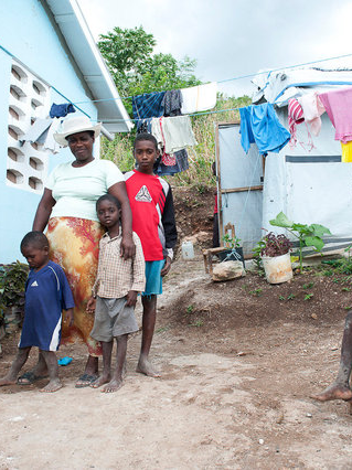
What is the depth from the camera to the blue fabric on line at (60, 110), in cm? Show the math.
Opposite edges: (49, 111), (76, 111)
Actual size across the line of sight ≈ 37.5 cm
Size in the image = 76 - 49 = 27 px
Focal length ≈ 450 px
Distance from the camera = focal length * actual size / size in the image = 450 * 37.5 / 27 = 625.0 cm
